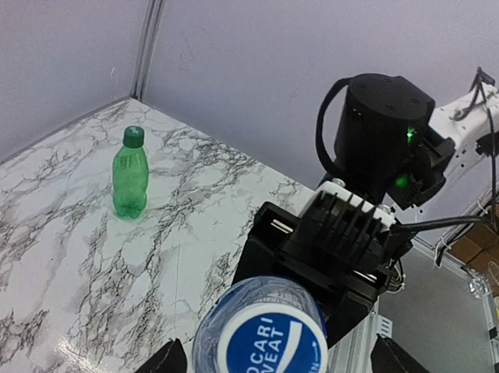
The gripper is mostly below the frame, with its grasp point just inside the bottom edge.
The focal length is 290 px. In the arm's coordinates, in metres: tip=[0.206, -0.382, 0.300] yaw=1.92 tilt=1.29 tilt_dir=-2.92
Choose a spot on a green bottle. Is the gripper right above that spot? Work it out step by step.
Green bottle: at (130, 165)
Where the gripper would land: (279, 357)
Offset right in the picture: about -0.158 m
Offset up in the picture: about 0.290 m
Picture right, in the arm's axes = (cos(yaw), sin(yaw)) = (cos(1.92), sin(1.92)) = (-0.342, 0.940)
Picture up, in the arm's axes = (-sin(yaw), cos(yaw)) = (-0.940, -0.342)
Move = offset right * picture right + offset up * picture up = -0.158 * (-0.342, 0.940) + 0.290 * (-0.940, -0.342) = (-0.219, -0.248) m
Target = tip + move = (0.206, -0.382) + (-0.219, -0.248) = (-0.013, -0.630) m
Length of the move = sqrt((-0.219)^2 + (-0.248)^2) = 0.331 m
Lined up (within 0.02 m)? 0.331 >= 0.02, so no
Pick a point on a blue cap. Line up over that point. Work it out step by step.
Blue cap: at (272, 344)
Where the gripper would land: (279, 357)
Offset right in the picture: about -0.008 m
Offset up in the picture: about -0.001 m
Picture right, in the arm's axes = (cos(yaw), sin(yaw)) = (cos(1.92), sin(1.92)) = (-0.342, 0.940)
Picture up, in the arm's axes = (-sin(yaw), cos(yaw)) = (-0.940, -0.342)
Move = offset right * picture right + offset up * picture up = -0.008 * (-0.342, 0.940) + (-0.001) * (-0.940, -0.342) = (0.004, -0.007) m
Target = tip + move = (0.206, -0.382) + (0.004, -0.007) = (0.210, -0.389) m
Length of the move = sqrt(0.004^2 + (-0.007)^2) = 0.008 m
Lined up to begin with (within 0.02 m)? 0.008 < 0.02, so yes
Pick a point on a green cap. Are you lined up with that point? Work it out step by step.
Green cap: at (134, 134)
Where the gripper would land: (279, 357)
Offset right in the picture: about -0.160 m
Offset up in the picture: about 0.295 m
Picture right, in the arm's axes = (cos(yaw), sin(yaw)) = (cos(1.92), sin(1.92)) = (-0.342, 0.940)
Picture up, in the arm's axes = (-sin(yaw), cos(yaw)) = (-0.940, -0.342)
Move = offset right * picture right + offset up * picture up = -0.160 * (-0.342, 0.940) + 0.295 * (-0.940, -0.342) = (-0.223, -0.251) m
Target = tip + move = (0.206, -0.382) + (-0.223, -0.251) = (-0.017, -0.633) m
Length of the move = sqrt((-0.223)^2 + (-0.251)^2) = 0.336 m
Lined up (within 0.02 m)? 0.336 >= 0.02, so no
